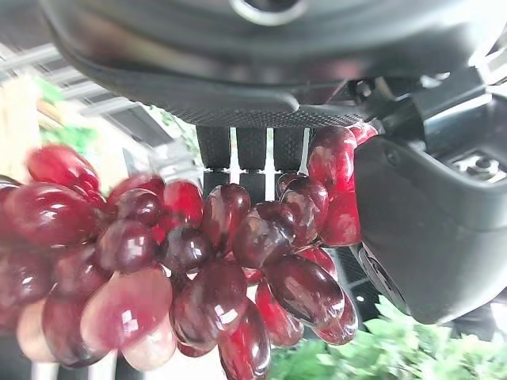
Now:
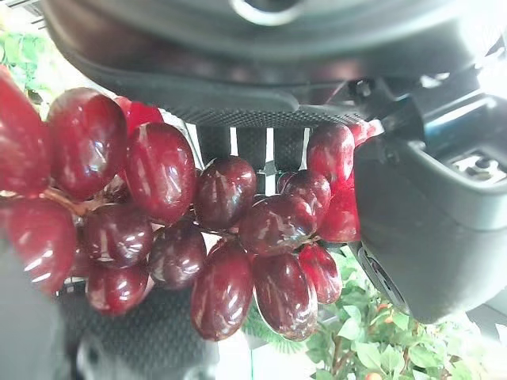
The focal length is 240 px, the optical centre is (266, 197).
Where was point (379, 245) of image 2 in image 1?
on the gripper
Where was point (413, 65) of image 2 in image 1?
on the gripper
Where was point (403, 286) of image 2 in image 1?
on the gripper
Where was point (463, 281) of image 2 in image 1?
on the gripper
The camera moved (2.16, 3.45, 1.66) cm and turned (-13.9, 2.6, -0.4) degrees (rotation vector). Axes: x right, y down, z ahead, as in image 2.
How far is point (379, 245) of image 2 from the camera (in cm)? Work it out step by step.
Same point in image 1: it moves with the camera, so can't triangulate
Depth ≈ 7.9 cm
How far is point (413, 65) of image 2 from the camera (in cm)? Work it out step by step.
Same point in image 1: it moves with the camera, so can't triangulate
Depth ≈ 4.8 cm
